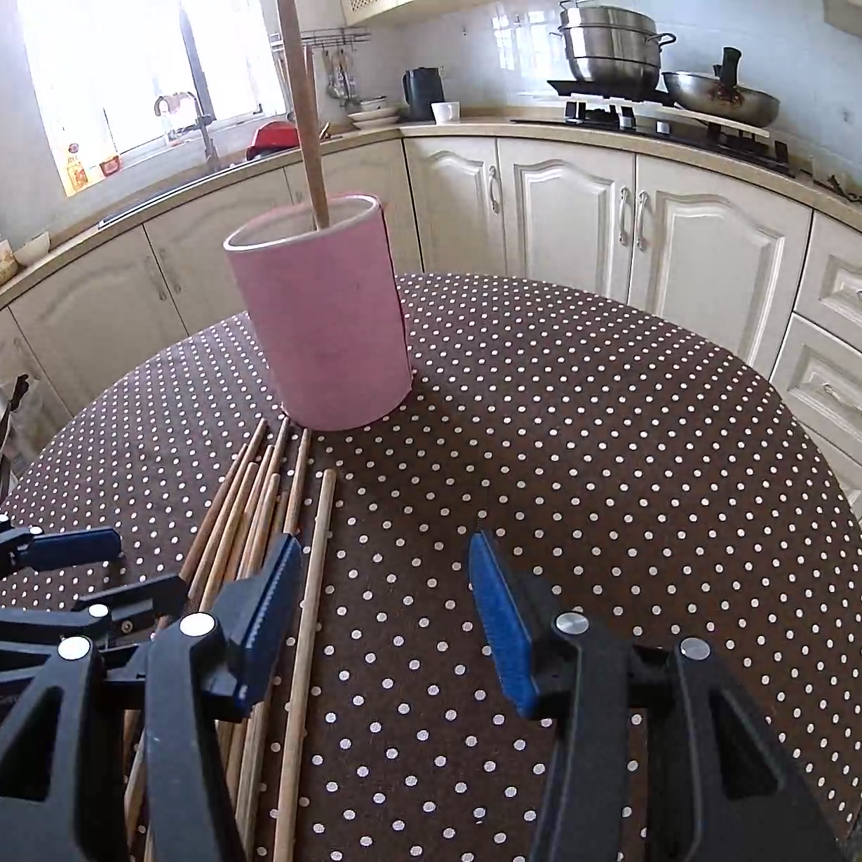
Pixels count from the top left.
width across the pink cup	7.8 cm
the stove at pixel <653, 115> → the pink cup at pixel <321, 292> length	110.1 cm
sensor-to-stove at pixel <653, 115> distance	67.8 cm
